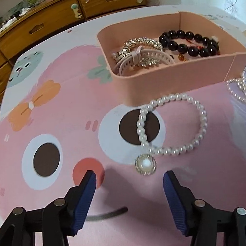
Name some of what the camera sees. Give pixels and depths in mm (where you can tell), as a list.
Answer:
- rigid pink box (177, 79): 139 mm
- pearl bracelet (173, 127)

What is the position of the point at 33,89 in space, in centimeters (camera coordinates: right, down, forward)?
(-15.4, -6.2, 22.0)

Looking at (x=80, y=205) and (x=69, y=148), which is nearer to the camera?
(x=80, y=205)

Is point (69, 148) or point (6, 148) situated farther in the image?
point (6, 148)

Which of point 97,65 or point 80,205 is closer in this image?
point 80,205

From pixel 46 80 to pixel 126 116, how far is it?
0.535 ft

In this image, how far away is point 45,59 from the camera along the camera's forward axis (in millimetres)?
262

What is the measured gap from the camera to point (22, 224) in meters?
0.050

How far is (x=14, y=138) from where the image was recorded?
17.8cm

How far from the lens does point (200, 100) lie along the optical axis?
0.153 m

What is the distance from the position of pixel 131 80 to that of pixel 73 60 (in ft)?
0.522

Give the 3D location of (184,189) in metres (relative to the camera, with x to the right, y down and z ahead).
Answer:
(0.039, 0.042, 0.082)

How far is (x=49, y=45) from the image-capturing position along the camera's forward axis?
11.67 inches

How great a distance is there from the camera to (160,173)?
4.91 inches

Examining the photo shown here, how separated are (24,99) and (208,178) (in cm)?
28.2

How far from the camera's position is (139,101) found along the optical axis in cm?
15.4

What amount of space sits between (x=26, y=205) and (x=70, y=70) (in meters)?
0.204

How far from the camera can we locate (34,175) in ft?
0.475
